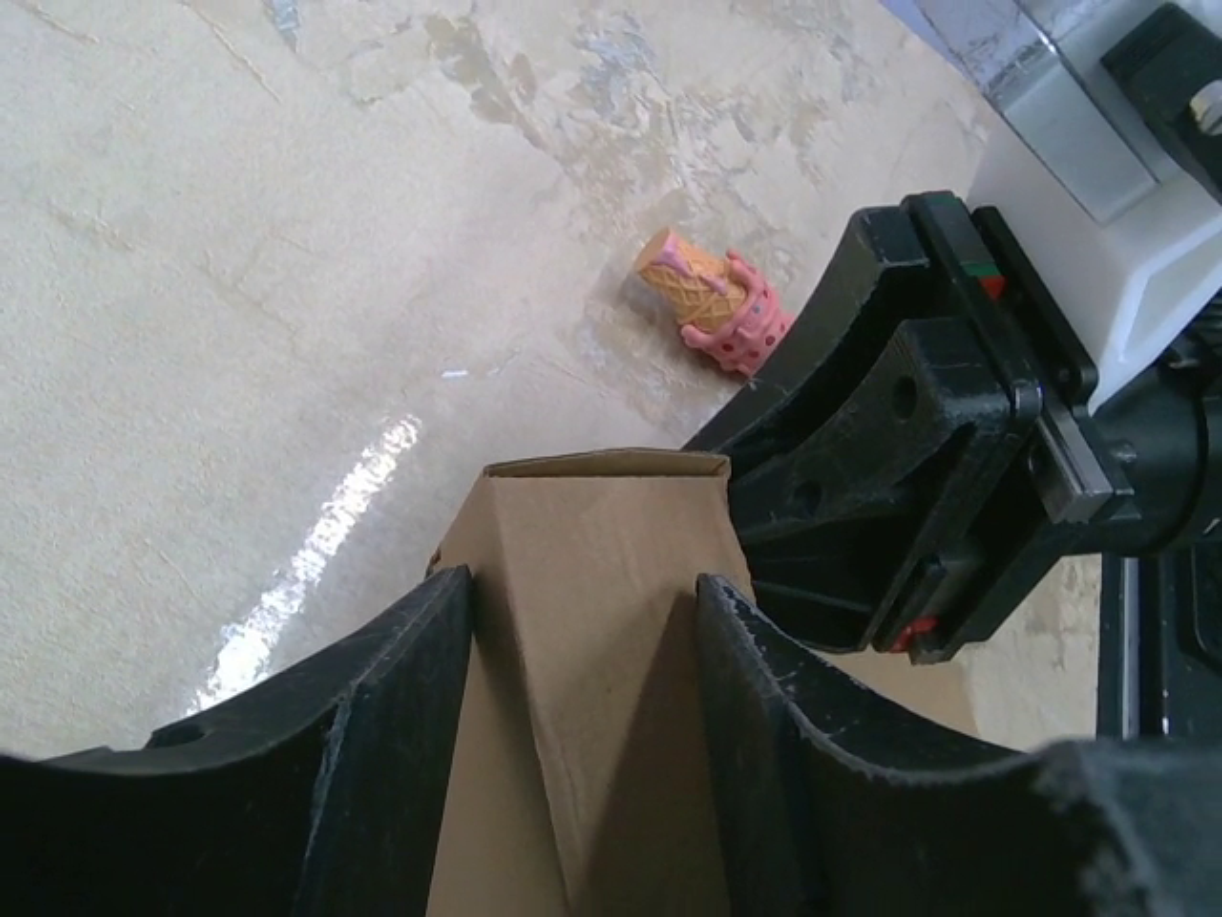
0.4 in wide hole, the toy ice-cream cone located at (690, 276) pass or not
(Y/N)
N
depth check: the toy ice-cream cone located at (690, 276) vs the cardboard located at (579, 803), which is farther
Farther: the toy ice-cream cone
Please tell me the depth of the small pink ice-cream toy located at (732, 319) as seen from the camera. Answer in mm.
Close to 285 mm.
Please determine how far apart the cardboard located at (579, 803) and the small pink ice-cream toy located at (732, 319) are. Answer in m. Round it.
Looks like 0.20 m.
